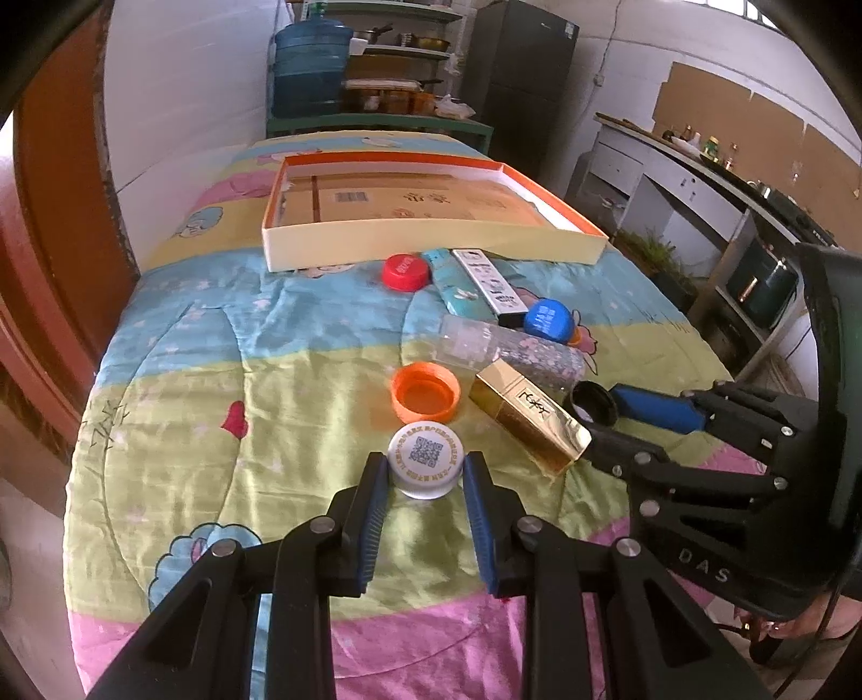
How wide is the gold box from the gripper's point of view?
roughly 0.9 inches
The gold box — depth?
Looks like 5.1 inches.
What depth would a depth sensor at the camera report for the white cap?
Somewhere near 4.8 inches.
